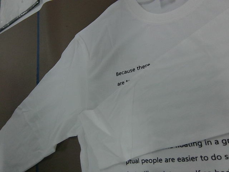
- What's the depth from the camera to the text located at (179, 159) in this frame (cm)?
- About 28.2 centimeters from the camera.
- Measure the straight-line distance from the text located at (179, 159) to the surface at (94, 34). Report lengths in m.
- Around 0.338 meters, point to point.
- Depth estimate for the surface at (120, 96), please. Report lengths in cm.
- That's 35.7 centimeters.
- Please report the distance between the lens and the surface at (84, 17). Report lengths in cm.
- Somewhere near 45.8 centimeters.
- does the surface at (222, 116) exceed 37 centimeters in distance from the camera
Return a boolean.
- False
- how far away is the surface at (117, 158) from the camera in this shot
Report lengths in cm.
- Close to 33.0 centimeters.
